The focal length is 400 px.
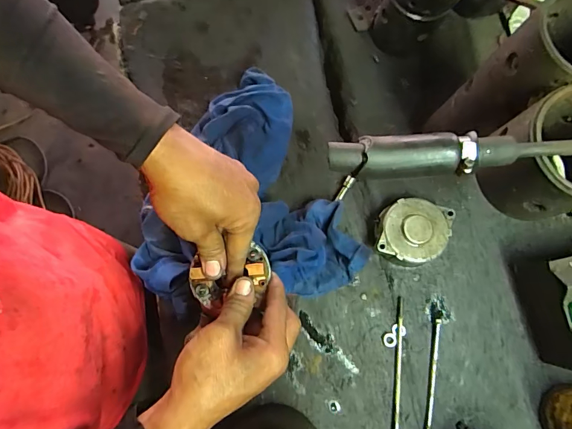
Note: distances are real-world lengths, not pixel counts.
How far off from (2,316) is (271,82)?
15.30 inches

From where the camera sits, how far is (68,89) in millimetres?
264

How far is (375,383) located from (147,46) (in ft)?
1.768

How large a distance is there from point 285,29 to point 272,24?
19 millimetres

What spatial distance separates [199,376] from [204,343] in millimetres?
24

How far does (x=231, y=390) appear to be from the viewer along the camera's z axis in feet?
0.954

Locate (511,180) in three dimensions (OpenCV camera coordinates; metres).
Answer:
(0.175, -0.026, 0.319)

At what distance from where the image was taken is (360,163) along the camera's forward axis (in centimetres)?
27.7

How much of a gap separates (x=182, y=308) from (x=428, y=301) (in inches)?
11.70

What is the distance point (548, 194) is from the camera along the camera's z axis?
0.299 meters

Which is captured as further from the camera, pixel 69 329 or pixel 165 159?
pixel 69 329

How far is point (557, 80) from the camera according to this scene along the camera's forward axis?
318 mm

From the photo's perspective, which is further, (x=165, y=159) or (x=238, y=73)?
(x=238, y=73)

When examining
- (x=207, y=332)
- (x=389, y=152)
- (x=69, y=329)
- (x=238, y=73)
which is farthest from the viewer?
(x=238, y=73)

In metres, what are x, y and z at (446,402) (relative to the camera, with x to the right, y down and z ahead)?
(0.189, 0.224, 0.472)

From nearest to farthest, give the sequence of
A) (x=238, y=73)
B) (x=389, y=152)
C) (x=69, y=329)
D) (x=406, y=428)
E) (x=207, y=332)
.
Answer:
1. (x=389, y=152)
2. (x=207, y=332)
3. (x=69, y=329)
4. (x=406, y=428)
5. (x=238, y=73)

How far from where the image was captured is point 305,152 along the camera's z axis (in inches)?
20.89

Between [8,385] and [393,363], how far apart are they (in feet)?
1.282

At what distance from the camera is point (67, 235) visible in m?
0.453

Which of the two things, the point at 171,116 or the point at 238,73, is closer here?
the point at 171,116

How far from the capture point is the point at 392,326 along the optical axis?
19.19 inches

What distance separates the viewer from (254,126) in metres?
0.504

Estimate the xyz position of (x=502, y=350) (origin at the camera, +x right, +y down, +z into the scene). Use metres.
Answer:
(0.262, 0.166, 0.488)
